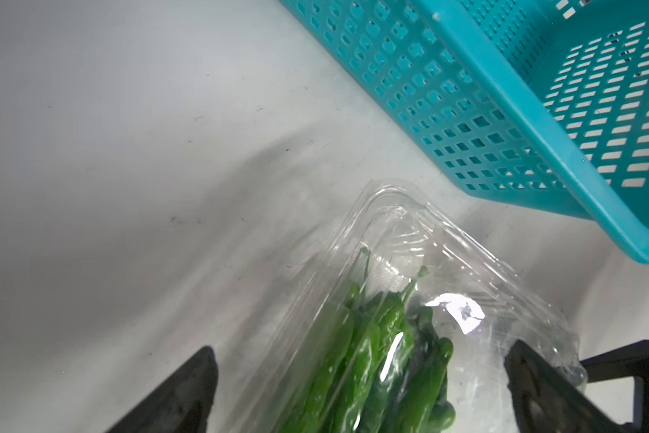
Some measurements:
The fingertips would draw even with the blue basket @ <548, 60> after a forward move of 8.5 in.
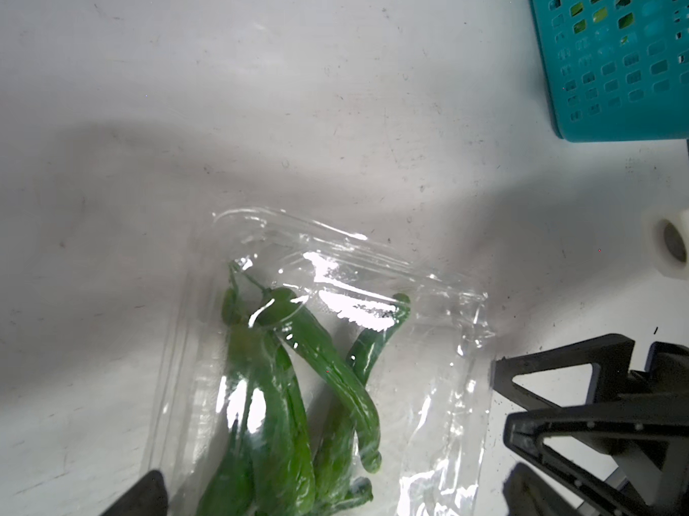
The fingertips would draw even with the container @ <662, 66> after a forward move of 6.9 in.
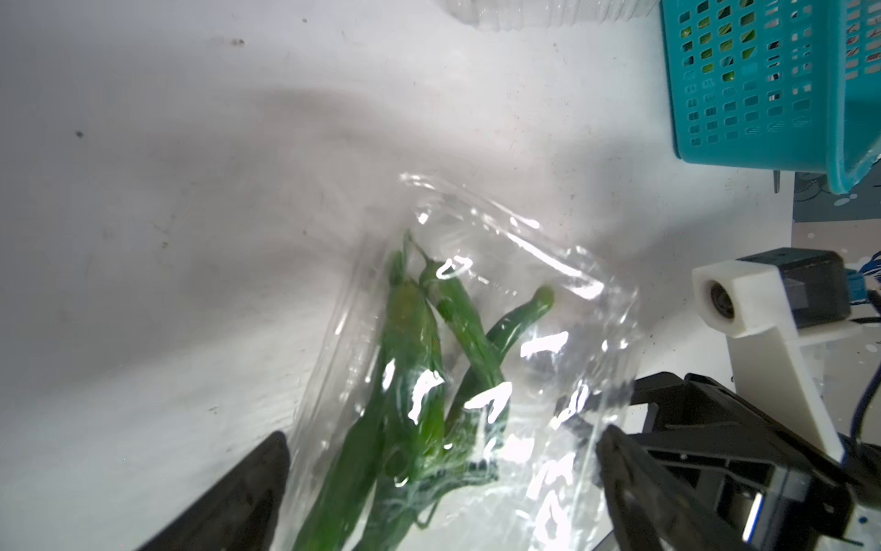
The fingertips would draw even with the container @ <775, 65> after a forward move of 7.4 in.
